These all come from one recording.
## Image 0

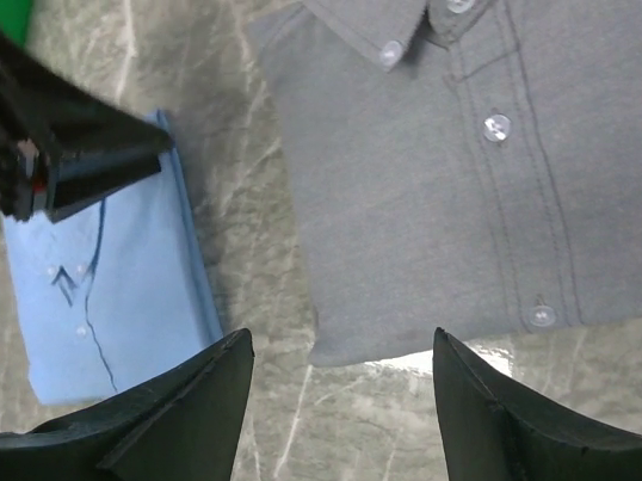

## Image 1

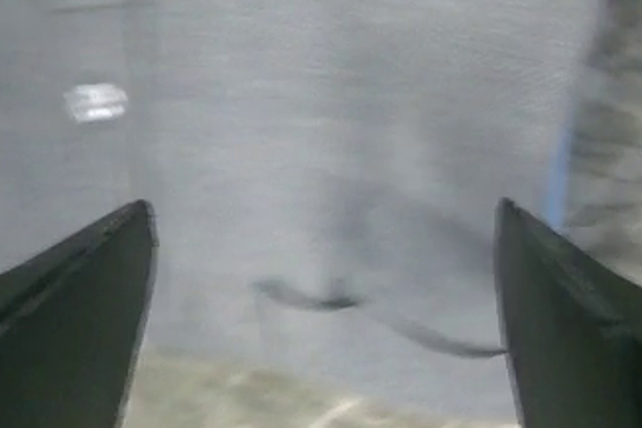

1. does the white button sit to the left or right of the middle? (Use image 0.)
Right.
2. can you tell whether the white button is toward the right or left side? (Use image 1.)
Left.
